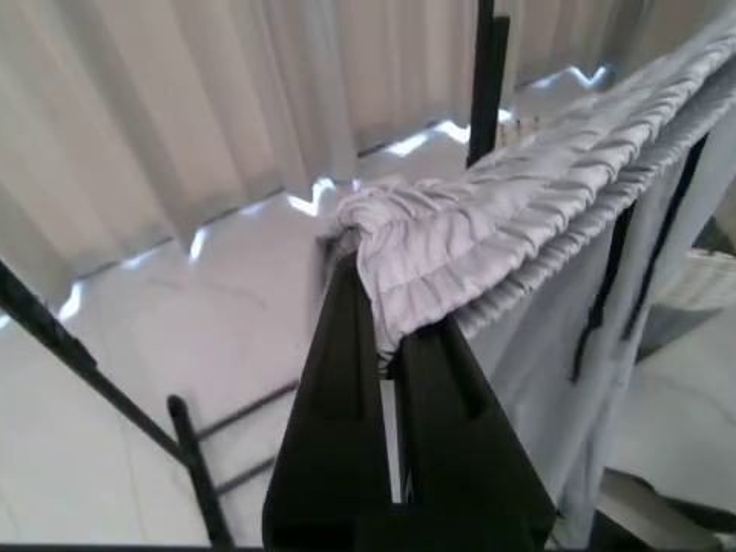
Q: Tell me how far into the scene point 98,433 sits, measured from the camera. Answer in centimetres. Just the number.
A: 114.7
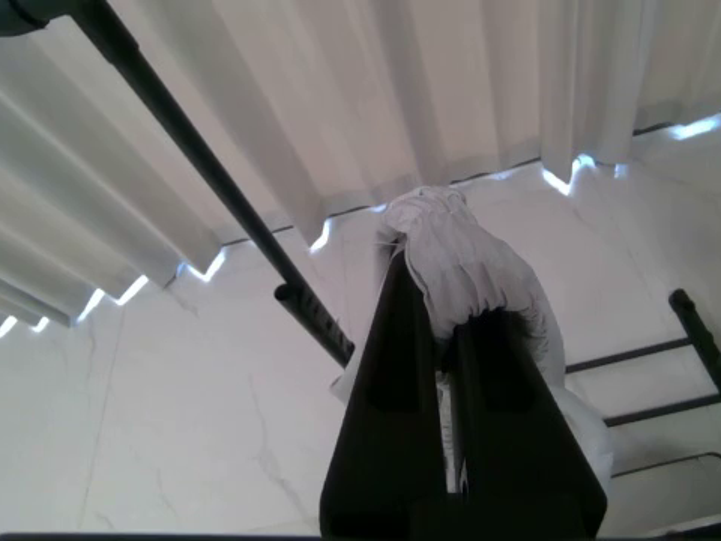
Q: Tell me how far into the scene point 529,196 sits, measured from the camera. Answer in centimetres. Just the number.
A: 146.2
